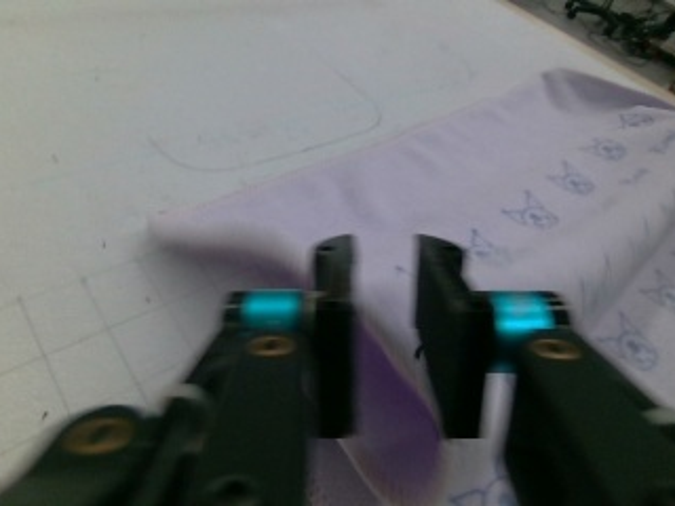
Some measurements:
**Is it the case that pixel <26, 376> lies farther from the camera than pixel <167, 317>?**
No

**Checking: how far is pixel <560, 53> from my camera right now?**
46.9 cm

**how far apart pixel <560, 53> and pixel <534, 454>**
51.1 cm

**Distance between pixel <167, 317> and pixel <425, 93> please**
25.0 cm

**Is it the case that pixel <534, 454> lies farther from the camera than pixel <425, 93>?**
No

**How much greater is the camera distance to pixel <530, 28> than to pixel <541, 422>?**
44.6 cm

